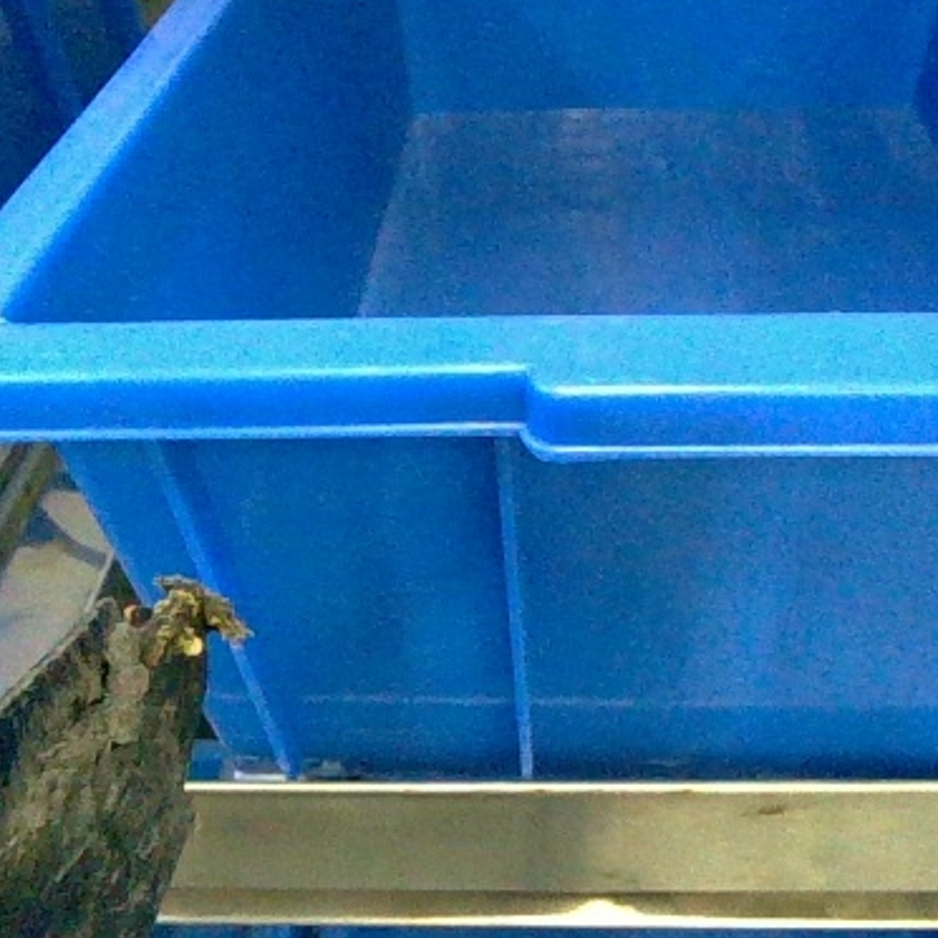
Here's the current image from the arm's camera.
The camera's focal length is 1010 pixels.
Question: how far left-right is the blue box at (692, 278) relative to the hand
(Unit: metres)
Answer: 0.059 metres right

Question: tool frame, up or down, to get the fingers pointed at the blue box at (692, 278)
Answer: down

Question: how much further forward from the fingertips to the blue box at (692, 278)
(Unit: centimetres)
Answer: 39.0 centimetres

